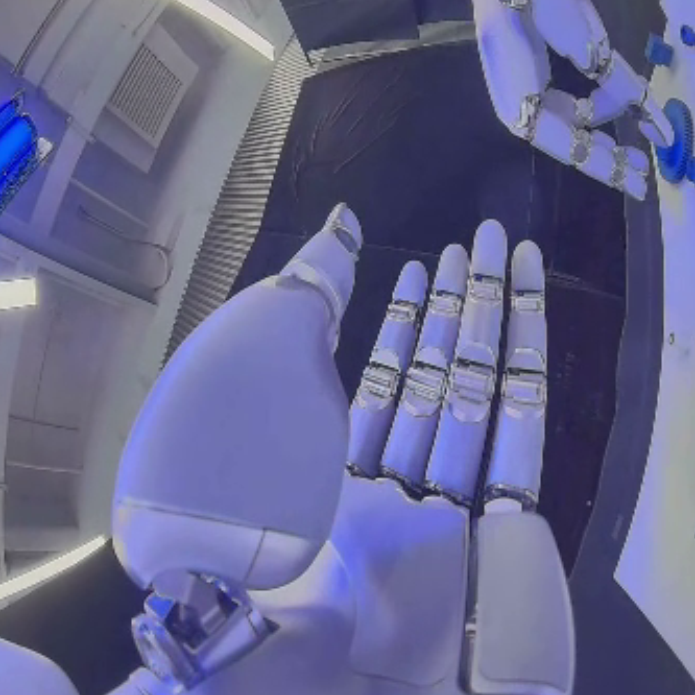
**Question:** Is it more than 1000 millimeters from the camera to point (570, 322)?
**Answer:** No

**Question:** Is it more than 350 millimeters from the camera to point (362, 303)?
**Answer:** Yes

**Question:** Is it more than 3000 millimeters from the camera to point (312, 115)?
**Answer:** No

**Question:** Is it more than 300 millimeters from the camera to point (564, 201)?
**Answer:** Yes

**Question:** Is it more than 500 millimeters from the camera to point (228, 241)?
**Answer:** Yes

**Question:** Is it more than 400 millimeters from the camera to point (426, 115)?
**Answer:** Yes

